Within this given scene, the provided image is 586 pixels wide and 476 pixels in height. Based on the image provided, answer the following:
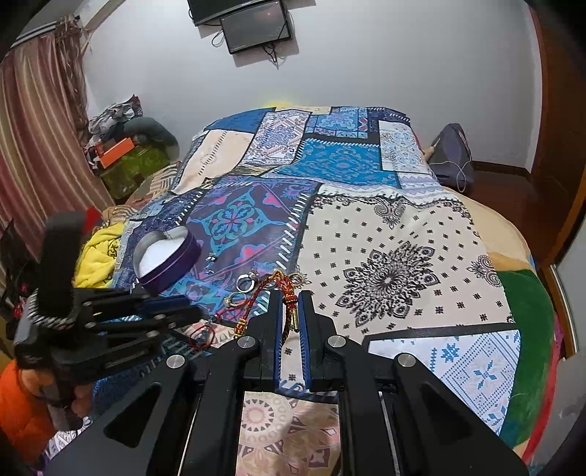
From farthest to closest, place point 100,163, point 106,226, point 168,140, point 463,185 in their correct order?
point 168,140
point 100,163
point 463,185
point 106,226

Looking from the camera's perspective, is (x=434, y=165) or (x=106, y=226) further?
(x=434, y=165)

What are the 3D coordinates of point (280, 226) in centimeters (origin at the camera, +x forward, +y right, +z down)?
(28.3, -0.7, -1.9)

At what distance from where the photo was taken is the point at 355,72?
1.024m

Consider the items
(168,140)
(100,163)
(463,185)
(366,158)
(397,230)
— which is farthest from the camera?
(168,140)

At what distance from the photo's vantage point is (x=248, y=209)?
314 millimetres

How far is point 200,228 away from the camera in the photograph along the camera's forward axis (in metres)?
0.329

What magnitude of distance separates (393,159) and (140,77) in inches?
74.97

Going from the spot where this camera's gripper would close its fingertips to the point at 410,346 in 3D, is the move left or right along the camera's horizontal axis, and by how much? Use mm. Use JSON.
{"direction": "right", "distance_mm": 84}

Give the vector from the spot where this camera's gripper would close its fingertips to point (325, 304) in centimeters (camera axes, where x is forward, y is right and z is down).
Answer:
(8.9, 3.8, 2.5)

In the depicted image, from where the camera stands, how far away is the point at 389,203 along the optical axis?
279mm

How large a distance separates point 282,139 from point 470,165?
3.869 ft

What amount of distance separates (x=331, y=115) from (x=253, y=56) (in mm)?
902

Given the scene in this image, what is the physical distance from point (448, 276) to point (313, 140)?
1.830 ft

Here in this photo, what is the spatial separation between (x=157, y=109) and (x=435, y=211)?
6.387 feet

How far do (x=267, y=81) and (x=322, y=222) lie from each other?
134.5cm

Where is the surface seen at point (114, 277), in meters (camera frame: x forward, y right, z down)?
(0.395, -0.384, 0.079)

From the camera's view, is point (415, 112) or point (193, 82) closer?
point (415, 112)

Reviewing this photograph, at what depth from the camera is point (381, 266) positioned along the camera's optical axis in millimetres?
221

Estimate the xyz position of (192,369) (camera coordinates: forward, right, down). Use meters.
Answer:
(0.064, -0.032, 0.044)

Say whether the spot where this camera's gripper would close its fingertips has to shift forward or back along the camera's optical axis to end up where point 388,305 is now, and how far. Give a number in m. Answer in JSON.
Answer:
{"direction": "forward", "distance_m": 0.042}

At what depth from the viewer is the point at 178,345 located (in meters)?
0.197

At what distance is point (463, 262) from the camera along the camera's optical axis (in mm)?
160

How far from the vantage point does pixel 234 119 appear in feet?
2.372

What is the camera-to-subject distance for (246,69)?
1.120 m

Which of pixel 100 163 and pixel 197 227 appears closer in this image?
pixel 197 227

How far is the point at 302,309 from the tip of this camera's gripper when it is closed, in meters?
0.027
